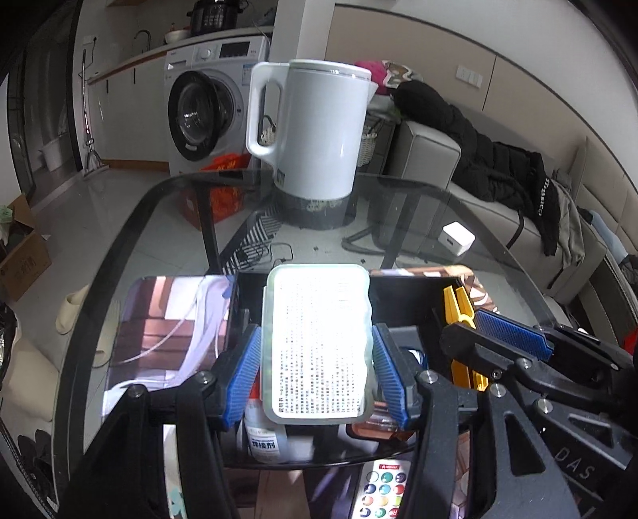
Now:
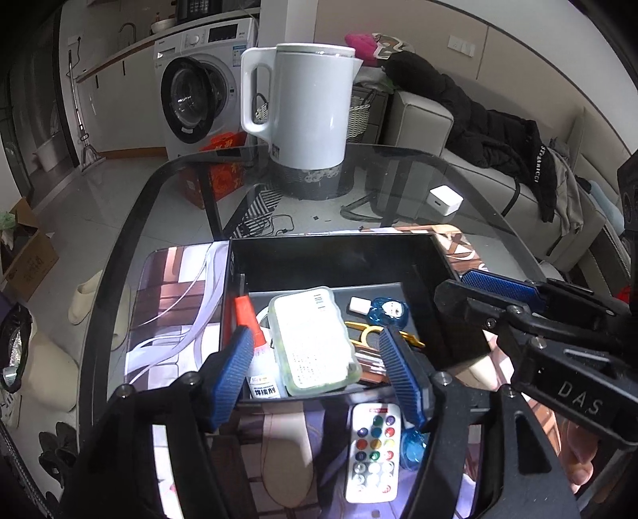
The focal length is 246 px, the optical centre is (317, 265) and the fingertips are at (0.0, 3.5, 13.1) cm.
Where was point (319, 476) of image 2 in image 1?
out of view
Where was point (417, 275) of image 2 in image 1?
[437, 321]
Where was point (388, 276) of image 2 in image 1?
[404, 320]
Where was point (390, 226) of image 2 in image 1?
[398, 265]
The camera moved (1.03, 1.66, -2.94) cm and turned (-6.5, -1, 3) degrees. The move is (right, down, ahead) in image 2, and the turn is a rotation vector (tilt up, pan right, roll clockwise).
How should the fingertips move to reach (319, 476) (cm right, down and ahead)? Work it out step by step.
Match in image 1: out of view, so can't triangulate
Depth ≈ 13.2 cm
Right of the camera ≈ 0.1 cm
Down from the camera ≈ 15.7 cm
Offset = (right, down, depth) − fingertips = (0.1, 15.7, 13.2) − (0.0, 3.5, 13.1) = (0.1, 12.2, 0.1) cm
Between the fingers? no
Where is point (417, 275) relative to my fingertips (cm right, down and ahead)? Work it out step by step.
Match in image 1: (437, 321)
Lens distortion: too large to triangulate
Depth ≈ 22.9 cm
Right of the camera ≈ 9.9 cm
Down from the camera ≈ 1.0 cm
Offset = (right, down, depth) − fingertips = (9.9, 1.0, 22.9) − (0.0, 3.5, 13.1) = (9.9, -2.5, 9.8) cm
Between the fingers? no
